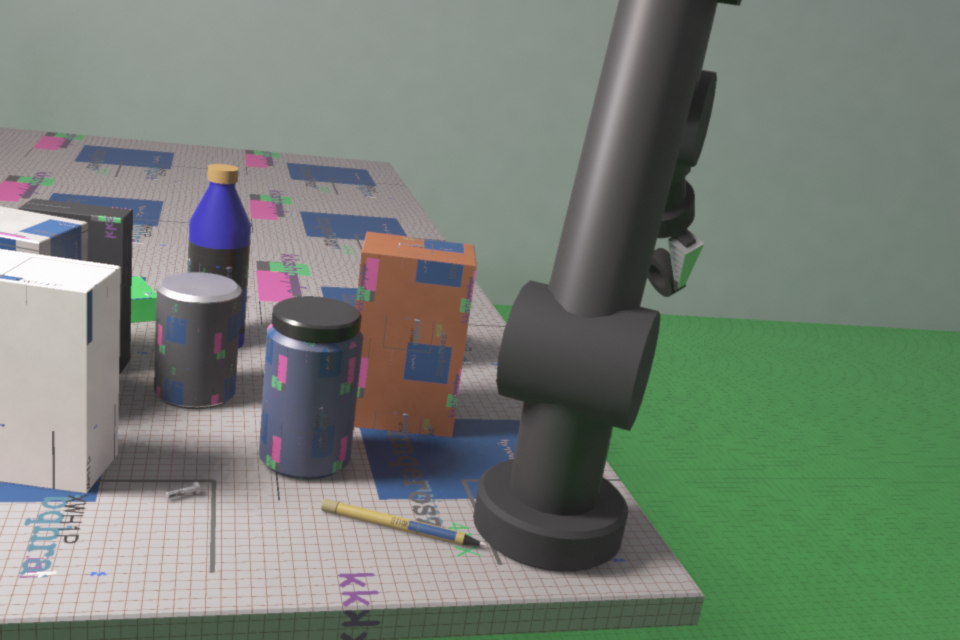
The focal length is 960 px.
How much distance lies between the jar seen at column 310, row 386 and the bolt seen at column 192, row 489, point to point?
Approx. 0.119 meters
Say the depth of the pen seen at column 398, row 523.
Approx. 0.736 meters
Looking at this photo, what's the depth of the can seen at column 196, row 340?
Approx. 0.853 meters
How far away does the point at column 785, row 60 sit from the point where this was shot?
Approx. 3.843 meters
